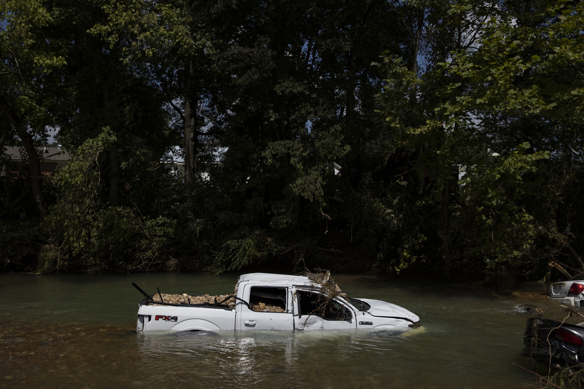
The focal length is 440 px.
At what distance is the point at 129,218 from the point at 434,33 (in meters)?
14.9

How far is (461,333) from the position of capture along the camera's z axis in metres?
9.64

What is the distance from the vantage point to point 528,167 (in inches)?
470

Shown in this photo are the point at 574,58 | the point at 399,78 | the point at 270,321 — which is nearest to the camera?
the point at 270,321

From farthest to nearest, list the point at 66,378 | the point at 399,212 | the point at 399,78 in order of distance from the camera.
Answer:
the point at 399,212
the point at 399,78
the point at 66,378

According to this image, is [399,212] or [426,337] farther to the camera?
[399,212]

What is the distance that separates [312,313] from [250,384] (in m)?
2.16

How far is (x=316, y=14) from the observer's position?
18.3 meters

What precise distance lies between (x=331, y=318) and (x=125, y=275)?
42.6 feet

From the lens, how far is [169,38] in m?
19.1

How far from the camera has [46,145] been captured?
22.5 metres

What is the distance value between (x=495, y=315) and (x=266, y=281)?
661 cm

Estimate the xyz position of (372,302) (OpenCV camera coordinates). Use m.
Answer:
(1.78, 2.40, 9.76)

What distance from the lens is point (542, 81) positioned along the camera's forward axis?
43.4 ft

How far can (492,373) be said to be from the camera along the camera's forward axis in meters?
7.20

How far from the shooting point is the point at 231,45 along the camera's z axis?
18.5 meters

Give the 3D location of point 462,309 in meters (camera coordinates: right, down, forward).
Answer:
(4.72, 3.19, 12.18)

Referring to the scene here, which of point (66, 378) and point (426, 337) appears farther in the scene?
point (426, 337)

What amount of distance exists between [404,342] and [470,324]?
277cm

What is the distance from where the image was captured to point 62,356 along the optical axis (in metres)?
7.94

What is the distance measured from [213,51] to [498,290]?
47.8 feet

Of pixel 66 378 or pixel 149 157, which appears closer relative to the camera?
pixel 66 378

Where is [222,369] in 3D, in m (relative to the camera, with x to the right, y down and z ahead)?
(-1.14, 2.88, 7.24)
